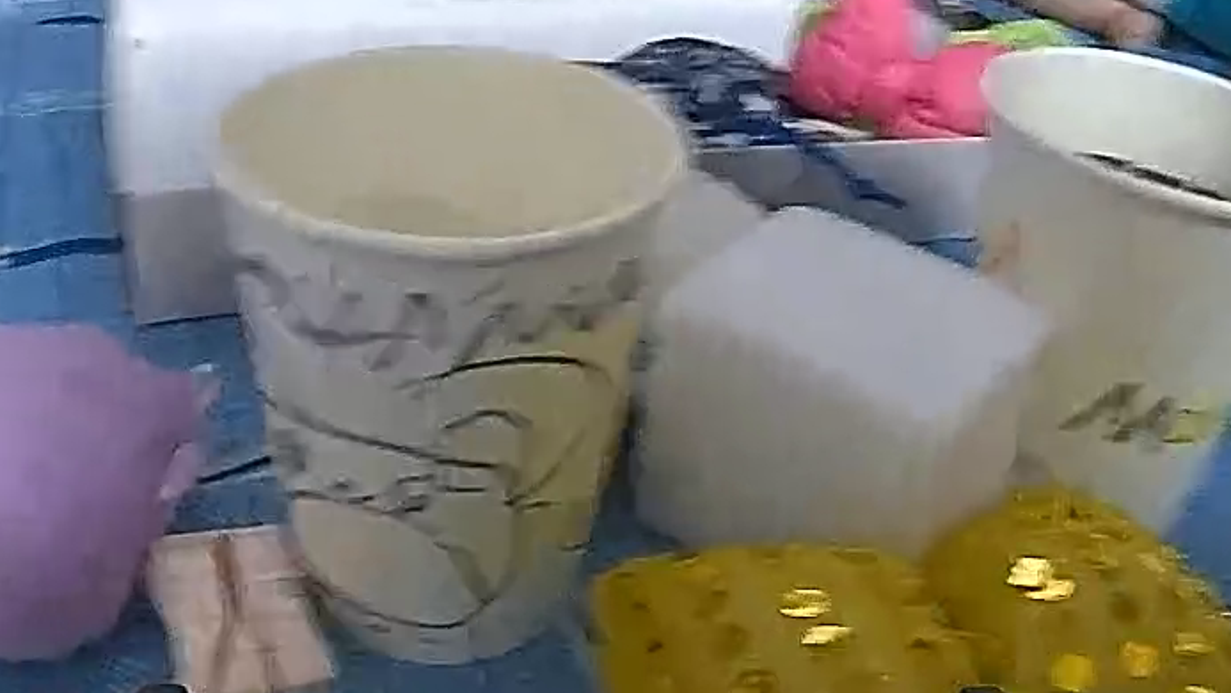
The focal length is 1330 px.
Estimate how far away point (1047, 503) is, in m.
0.227
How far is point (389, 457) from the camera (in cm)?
20.5
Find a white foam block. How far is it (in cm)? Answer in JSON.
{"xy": [828, 384], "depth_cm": 22.0}
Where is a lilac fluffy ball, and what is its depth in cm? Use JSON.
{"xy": [13, 487], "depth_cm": 21.6}
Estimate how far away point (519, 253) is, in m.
0.180
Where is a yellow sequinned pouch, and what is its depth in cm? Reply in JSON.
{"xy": [837, 686], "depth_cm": 18.3}
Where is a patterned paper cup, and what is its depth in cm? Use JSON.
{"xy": [450, 349], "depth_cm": 18.9}
